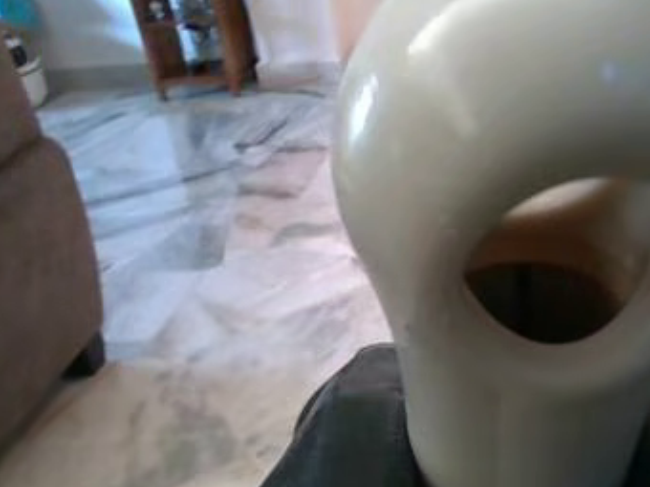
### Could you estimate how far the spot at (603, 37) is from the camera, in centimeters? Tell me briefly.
In this image, the depth of the spot at (603, 37) is roughly 6.6 centimeters.

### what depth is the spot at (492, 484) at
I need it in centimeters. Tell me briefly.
The range from the camera to the spot at (492, 484) is 6.2 centimeters.

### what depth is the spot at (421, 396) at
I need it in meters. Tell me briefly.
Along the camera's viewing axis, the spot at (421, 396) is 0.062 meters out.

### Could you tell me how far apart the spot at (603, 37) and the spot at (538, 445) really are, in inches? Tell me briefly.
A string stretched from the spot at (603, 37) to the spot at (538, 445) would measure 1.4 inches.

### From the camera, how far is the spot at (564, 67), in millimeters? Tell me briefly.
Measured from the camera, the spot at (564, 67) is 67 millimeters away.

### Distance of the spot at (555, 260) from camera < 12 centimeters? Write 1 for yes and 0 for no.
1

